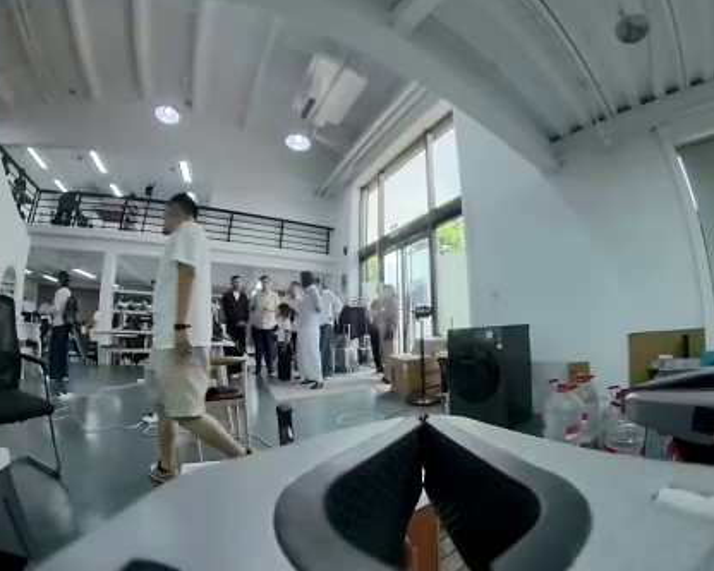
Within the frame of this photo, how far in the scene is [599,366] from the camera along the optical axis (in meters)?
1.49

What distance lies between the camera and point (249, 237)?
6.21 meters

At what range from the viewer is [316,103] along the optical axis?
15.046 feet

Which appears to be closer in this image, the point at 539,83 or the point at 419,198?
the point at 539,83

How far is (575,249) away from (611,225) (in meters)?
0.38

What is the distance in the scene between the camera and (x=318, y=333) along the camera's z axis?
13.002 ft

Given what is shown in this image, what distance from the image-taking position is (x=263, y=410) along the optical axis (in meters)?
2.61

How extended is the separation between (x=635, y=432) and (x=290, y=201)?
290.82 inches

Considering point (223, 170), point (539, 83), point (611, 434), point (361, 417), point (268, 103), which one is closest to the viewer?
point (611, 434)

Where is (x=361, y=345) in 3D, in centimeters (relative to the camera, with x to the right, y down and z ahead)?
(6.6, 123.1, 529.5)

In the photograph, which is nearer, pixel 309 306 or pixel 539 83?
pixel 539 83

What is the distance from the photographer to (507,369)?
65.72 inches

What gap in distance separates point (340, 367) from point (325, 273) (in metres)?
2.65

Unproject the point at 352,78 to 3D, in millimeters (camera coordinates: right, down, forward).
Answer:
(-259, -3655, 3932)

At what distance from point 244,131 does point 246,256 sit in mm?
3286

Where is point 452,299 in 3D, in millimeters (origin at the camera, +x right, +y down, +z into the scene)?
(1357, 203, 3537)

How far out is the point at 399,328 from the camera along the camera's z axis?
14.599ft

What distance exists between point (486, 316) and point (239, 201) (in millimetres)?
6075

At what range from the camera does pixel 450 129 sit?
12.223ft

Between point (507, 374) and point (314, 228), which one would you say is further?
point (314, 228)

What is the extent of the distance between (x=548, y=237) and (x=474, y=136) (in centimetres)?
177.3

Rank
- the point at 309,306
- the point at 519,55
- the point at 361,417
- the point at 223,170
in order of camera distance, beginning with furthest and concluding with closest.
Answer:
1. the point at 223,170
2. the point at 309,306
3. the point at 361,417
4. the point at 519,55

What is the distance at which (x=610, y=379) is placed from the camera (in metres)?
1.39
